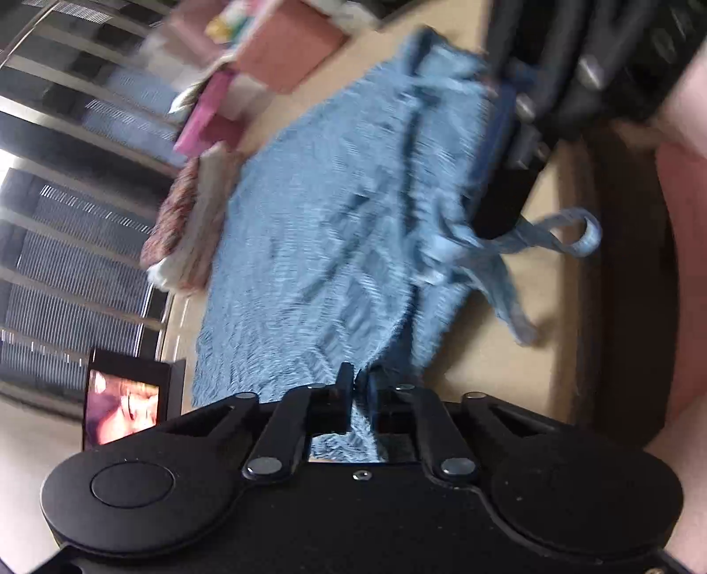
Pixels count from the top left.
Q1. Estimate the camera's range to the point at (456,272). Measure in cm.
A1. ~14.4 cm.

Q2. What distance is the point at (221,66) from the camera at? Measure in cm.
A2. ~54.6 cm.

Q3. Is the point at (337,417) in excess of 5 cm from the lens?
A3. Yes.

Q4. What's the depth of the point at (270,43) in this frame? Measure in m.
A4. ~0.408 m.

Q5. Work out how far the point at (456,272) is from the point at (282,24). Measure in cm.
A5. ~48.1 cm.

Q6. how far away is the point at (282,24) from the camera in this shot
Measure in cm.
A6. ~36.7 cm.

